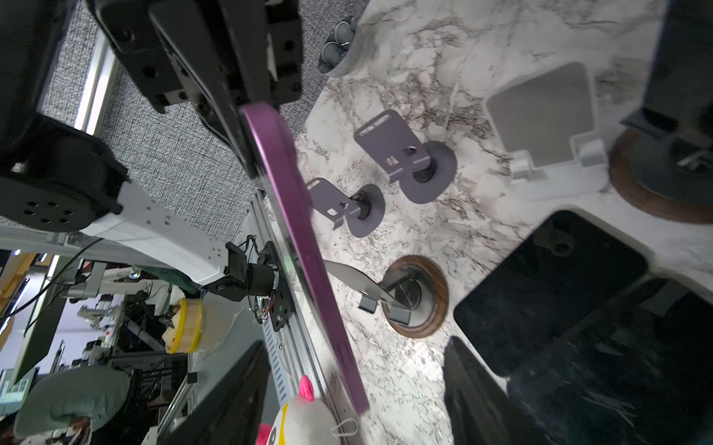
Along the gripper's pointing direction, how far is the fingertip plane from the purple phone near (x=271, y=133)? -> about 0.012 m
What's the horizontal offset of the purple phone from the tool tip in this view? -> left by 0.020 m
image from the wrist: is it up or down to get on the purple phone -> up
